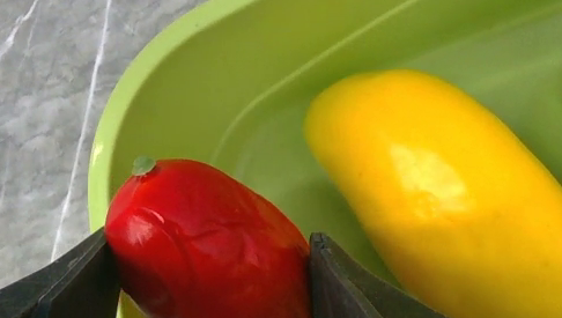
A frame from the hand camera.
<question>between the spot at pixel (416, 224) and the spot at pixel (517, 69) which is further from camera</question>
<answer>The spot at pixel (517, 69)</answer>
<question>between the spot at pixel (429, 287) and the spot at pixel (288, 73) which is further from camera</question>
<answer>The spot at pixel (288, 73)</answer>
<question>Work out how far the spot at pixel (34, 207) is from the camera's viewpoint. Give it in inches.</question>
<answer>About 10.0 inches</answer>
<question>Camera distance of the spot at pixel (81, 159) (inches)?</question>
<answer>About 9.9 inches</answer>
